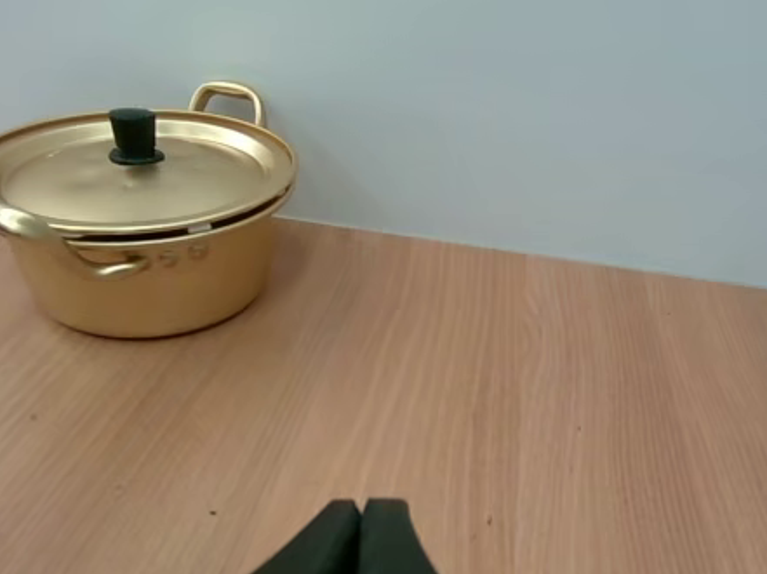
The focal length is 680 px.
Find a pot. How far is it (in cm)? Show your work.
Location: (134, 214)
Opposite edges: (12, 250), (291, 185)
Apparent size = √((291 - 12)² + (250 - 185)²) = 286 px
True size ≈ 13.8 cm
Distance from the camera = focal length × true size / apparent size = 680 × 13.8 / 286 = 32.8 cm
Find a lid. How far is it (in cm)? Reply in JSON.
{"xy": [127, 171], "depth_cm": 35.2}
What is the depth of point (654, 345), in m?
0.408
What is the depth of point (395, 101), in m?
0.438
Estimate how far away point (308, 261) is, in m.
0.446
